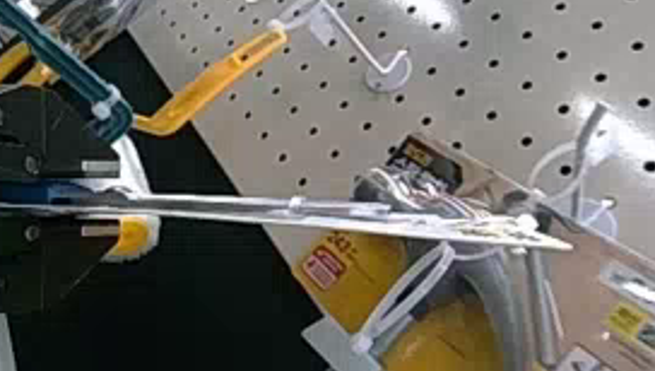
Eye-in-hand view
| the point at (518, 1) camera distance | 14.2 inches. |
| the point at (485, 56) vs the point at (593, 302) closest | The point at (593, 302). |
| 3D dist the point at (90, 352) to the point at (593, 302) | 12.9 inches. |
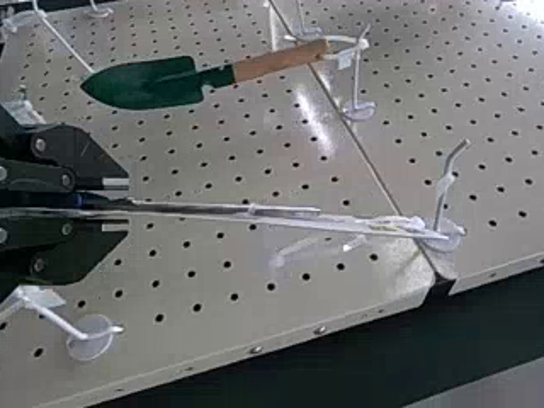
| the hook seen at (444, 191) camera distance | 10.0 inches. |
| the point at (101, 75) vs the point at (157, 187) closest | The point at (101, 75). |
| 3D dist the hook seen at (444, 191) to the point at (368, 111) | 7.0 inches. |
